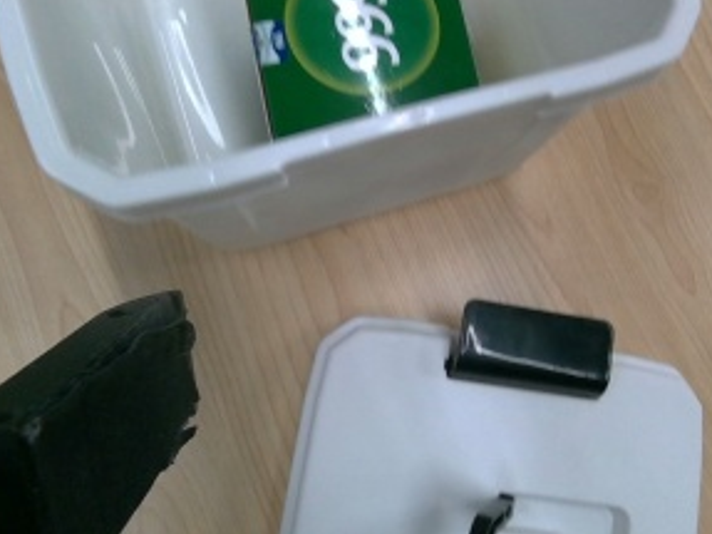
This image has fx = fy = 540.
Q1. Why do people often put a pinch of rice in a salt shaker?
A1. The rice absorbs moisture and helps stop the salt from clumping.

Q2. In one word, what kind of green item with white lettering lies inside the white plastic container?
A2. Box

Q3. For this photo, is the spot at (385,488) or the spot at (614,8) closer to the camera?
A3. the spot at (614,8)

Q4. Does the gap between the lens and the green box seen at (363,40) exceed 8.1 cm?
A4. yes

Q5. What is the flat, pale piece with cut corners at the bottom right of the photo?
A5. A plastic lid

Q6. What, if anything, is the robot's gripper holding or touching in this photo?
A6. The gripper does not appear to be holding or touching anything.

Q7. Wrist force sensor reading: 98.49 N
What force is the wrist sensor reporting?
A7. 98.49 N

